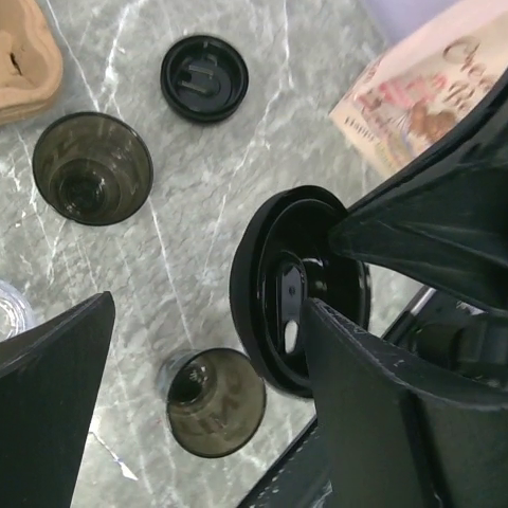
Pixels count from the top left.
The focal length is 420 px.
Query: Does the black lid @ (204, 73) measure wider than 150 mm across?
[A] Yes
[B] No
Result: B
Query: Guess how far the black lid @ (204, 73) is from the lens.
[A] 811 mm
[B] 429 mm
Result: B
